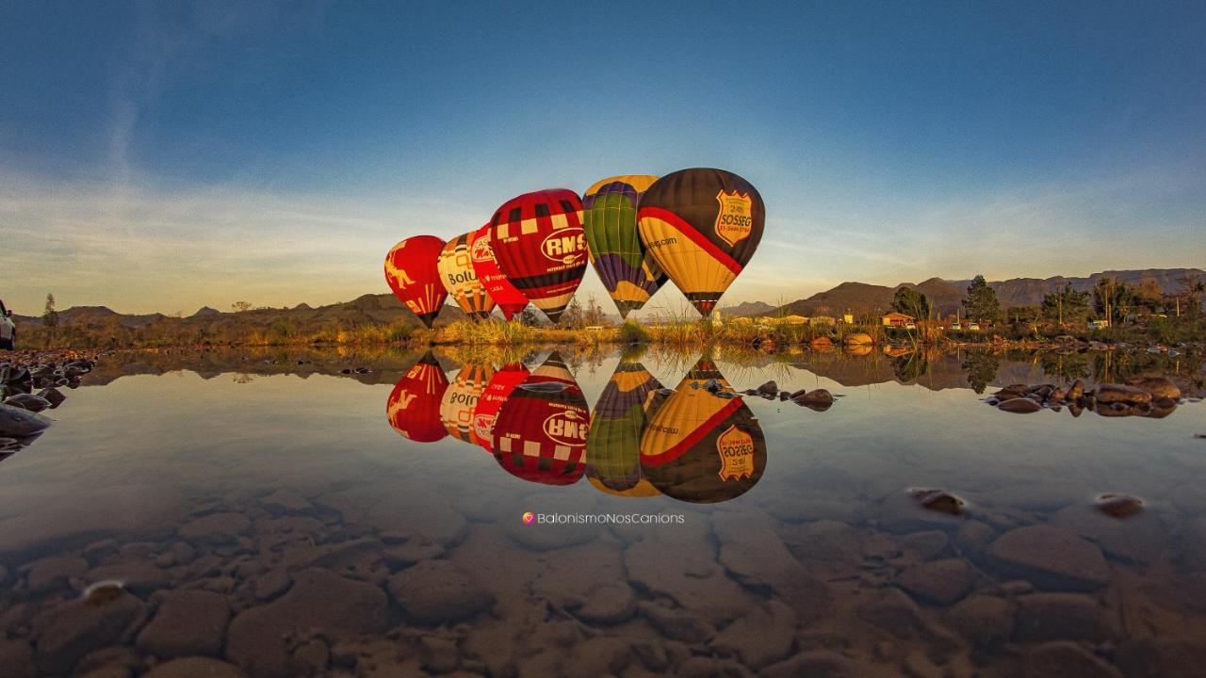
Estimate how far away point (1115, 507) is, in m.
2.998
